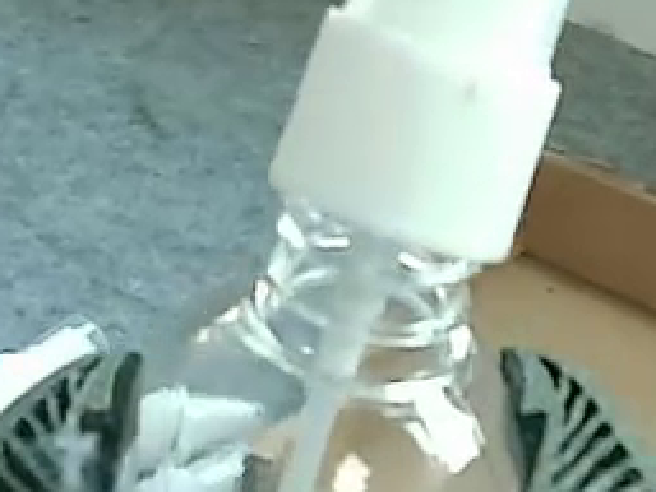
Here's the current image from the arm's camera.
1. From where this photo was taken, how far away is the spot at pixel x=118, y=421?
111 mm
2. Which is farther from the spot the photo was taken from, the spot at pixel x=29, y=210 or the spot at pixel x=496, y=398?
the spot at pixel x=29, y=210
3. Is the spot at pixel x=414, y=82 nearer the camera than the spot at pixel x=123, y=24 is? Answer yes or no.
yes
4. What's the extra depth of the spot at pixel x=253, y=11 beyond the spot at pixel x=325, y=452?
377 mm
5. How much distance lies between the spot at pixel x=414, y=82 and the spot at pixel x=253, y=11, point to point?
400 mm
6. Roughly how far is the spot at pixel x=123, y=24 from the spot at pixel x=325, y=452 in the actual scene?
382 mm
